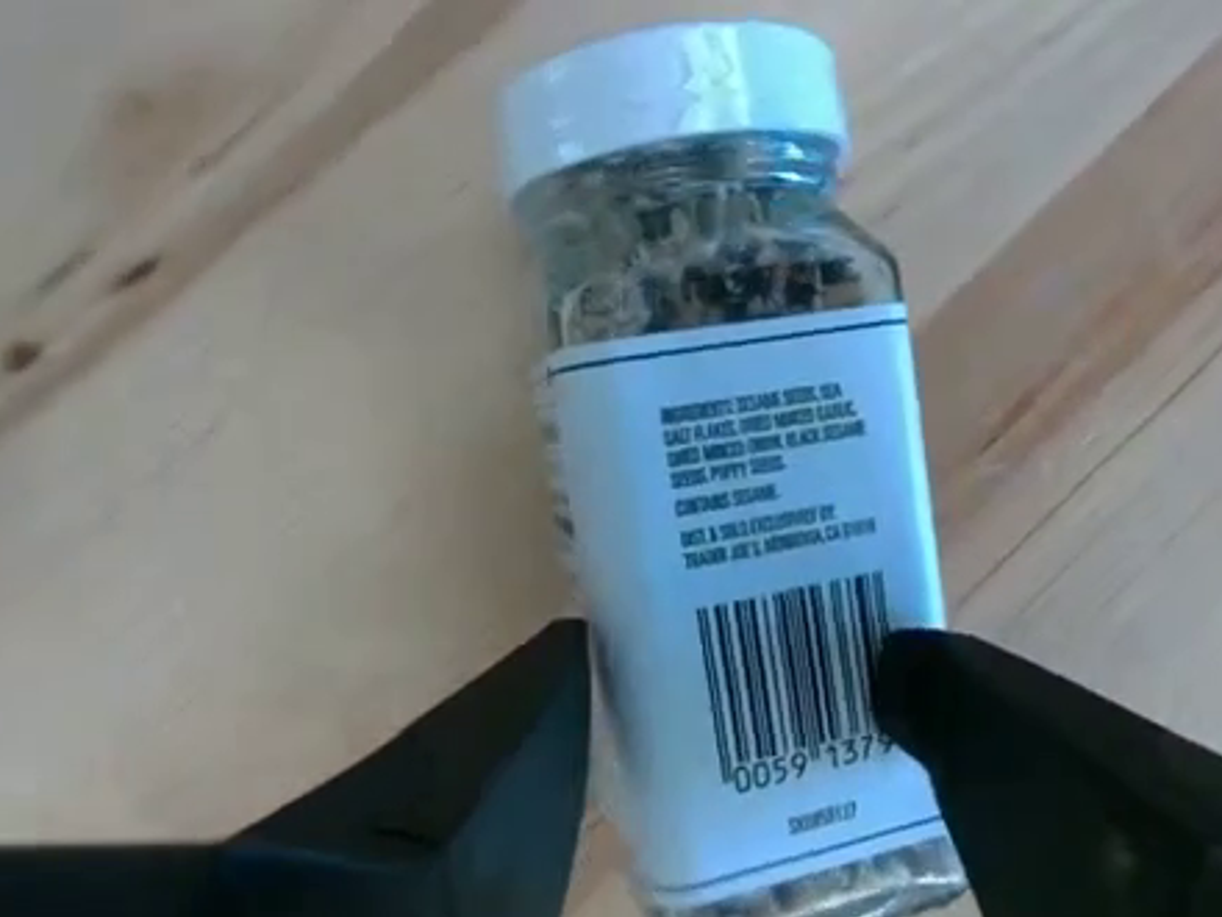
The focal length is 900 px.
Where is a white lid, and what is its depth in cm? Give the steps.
Location: (676, 106)
Edges: (501, 123), (837, 78)
Size in the image = √((837 - 501)² + (123 - 78)²) = 339 px
Actual size ≈ 4.1 cm
Depth = focal length · actual size / size in the image = 900 · 4.1 / 339 = 10.9 cm
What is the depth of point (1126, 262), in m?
0.15
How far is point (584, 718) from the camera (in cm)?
9.6
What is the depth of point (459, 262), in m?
0.14
